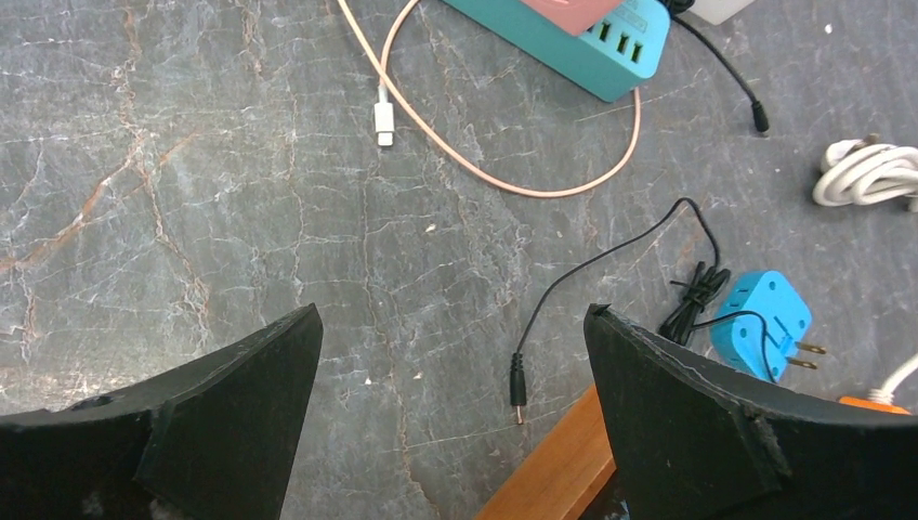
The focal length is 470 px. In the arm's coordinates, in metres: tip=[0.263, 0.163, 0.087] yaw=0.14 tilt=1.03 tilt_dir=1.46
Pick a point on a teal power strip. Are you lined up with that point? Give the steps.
Teal power strip: pixel (606, 59)
Where the gripper would land if lowered straight down: (390, 311)
Error right in the picture ~ 0.105 m
Error up in the picture ~ 0.131 m
Picture right, in the arm's axes = (cos(yaw), sin(yaw)) = (cos(0.14), sin(0.14)) = (0.990, 0.140)
Picture up, in the arm's axes = (-sin(yaw), cos(yaw)) = (-0.140, 0.990)
Move = error right * picture right + error up * picture up = 0.105 * (0.990, 0.140) + 0.131 * (-0.140, 0.990) = (0.086, 0.144) m
Goal = tip + move = (0.263, 0.163) + (0.086, 0.144) = (0.349, 0.307) m
Distance to move = sqrt(0.086**2 + 0.144**2) = 0.168 m
Lined up (within 0.02 m)? 0.168 >= 0.02, so no
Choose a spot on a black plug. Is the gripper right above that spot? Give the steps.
Black plug: pixel (517, 378)
Where the gripper would land if lowered straight down: (390, 311)
Error right in the picture ~ 0.065 m
Error up in the picture ~ -0.034 m
Picture right, in the arm's axes = (cos(yaw), sin(yaw)) = (cos(0.14), sin(0.14)) = (0.990, 0.140)
Picture up, in the arm's axes = (-sin(yaw), cos(yaw)) = (-0.140, 0.990)
Move = error right * picture right + error up * picture up = 0.065 * (0.990, 0.140) + (-0.034) * (-0.140, 0.990) = (0.069, -0.025) m
Goal = tip + move = (0.263, 0.163) + (0.069, -0.025) = (0.332, 0.138) m
Distance to move = sqrt(0.069**2 + (-0.025)**2) = 0.073 m
Lined up (within 0.02 m)? 0.073 >= 0.02, so no
